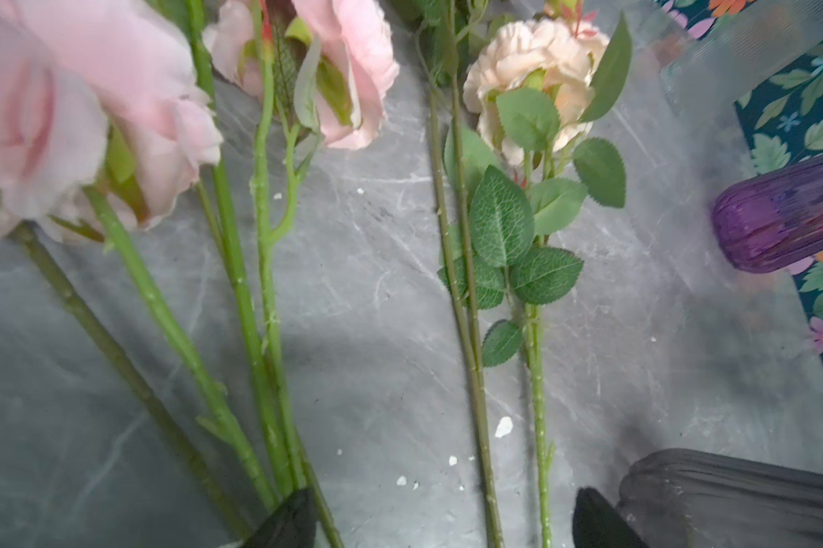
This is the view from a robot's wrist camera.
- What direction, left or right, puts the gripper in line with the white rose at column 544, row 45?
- right
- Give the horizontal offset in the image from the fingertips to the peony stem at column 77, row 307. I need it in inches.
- left 4.6 in
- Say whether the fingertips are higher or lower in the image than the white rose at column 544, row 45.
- lower
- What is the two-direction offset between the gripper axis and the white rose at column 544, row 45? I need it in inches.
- right 2.1 in and up 4.5 in
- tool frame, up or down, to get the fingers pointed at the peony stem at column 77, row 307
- up
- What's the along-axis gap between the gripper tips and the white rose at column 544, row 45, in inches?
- 6.8 in
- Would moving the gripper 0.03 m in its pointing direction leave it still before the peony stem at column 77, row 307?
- yes
